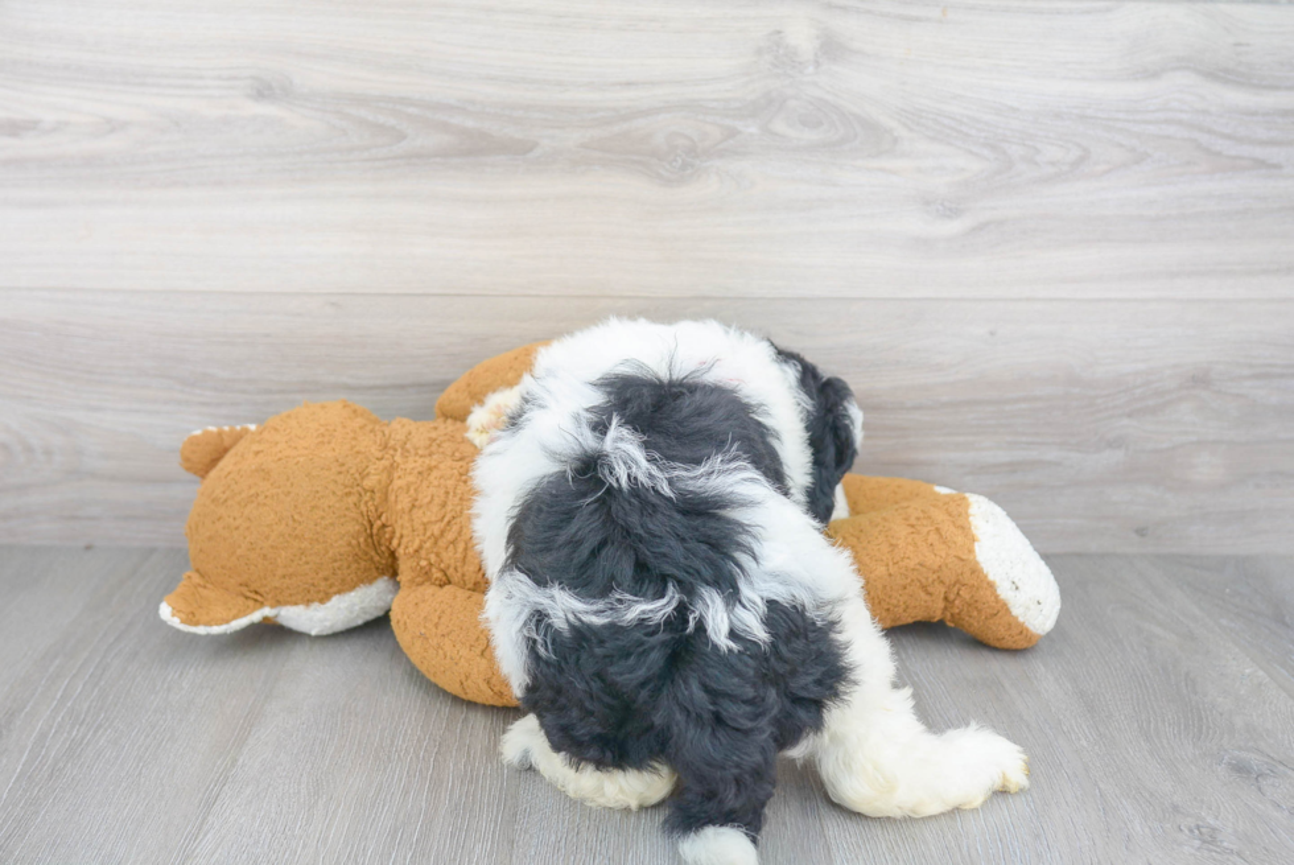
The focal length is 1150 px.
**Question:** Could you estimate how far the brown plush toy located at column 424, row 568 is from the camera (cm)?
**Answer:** About 72 centimetres.

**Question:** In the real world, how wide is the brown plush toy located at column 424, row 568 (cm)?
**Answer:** Around 22 centimetres, I'd say.

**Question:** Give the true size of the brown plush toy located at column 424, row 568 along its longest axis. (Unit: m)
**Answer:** Estimated 0.54 metres.

